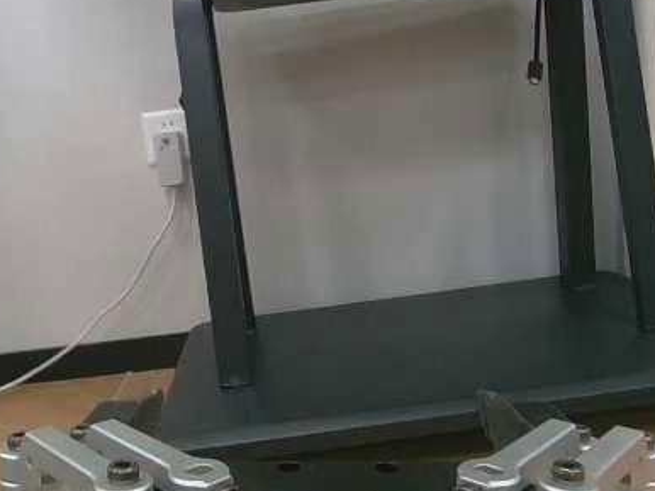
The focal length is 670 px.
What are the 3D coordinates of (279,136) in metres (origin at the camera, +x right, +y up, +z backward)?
(-0.080, 0.177, -1.083)

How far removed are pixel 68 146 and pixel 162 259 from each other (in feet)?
0.78

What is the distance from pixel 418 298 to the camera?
3.544ft

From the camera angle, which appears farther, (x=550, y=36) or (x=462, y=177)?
(x=462, y=177)

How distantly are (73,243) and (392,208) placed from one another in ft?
1.77

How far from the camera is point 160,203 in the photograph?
109.4 cm

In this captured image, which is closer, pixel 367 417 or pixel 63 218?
pixel 367 417

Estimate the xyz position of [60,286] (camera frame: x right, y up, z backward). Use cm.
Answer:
(-45.8, -7.0, -111.1)

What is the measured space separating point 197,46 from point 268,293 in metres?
0.47

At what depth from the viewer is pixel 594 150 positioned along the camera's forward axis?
3.516 feet

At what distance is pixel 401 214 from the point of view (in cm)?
111.7

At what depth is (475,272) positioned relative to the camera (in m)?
1.14

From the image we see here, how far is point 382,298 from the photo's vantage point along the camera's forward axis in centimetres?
114.5

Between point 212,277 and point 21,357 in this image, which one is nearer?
point 212,277

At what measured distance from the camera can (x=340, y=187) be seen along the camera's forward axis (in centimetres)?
110.4

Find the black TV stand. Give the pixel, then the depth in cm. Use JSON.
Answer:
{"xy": [467, 350], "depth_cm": 83.6}

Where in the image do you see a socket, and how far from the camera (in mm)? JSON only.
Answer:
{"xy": [155, 121], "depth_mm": 1064}

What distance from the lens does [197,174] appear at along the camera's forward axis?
79.4cm

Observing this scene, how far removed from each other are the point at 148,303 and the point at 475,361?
1.909ft
